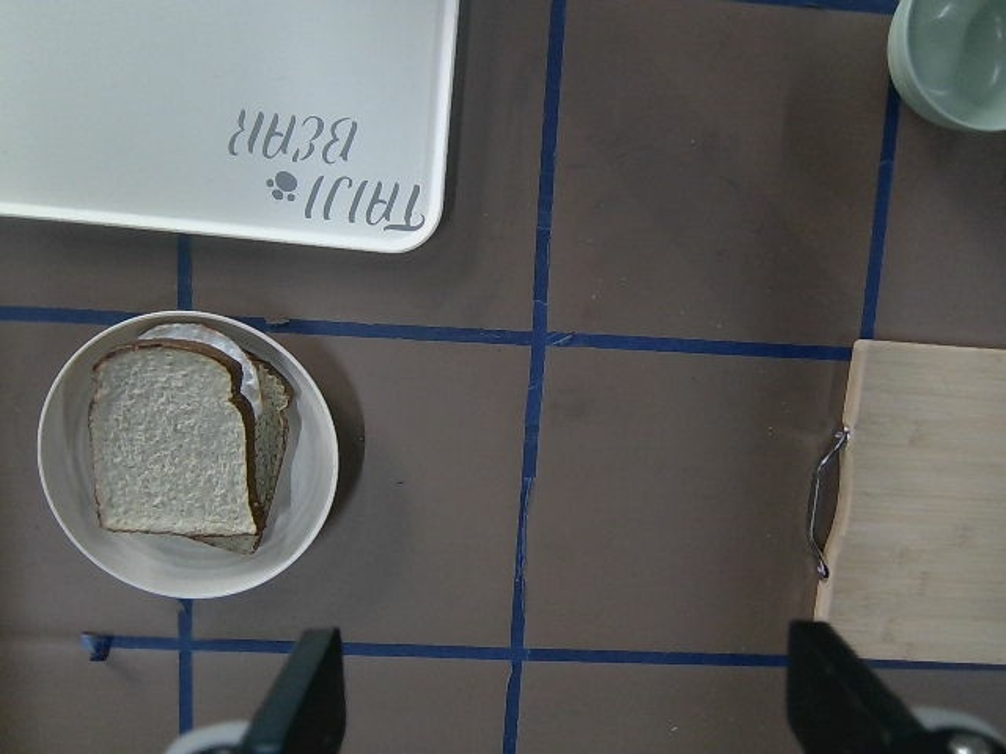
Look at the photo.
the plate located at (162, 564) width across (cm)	19.8
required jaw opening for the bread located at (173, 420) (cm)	10.6
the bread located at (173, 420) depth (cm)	46.4
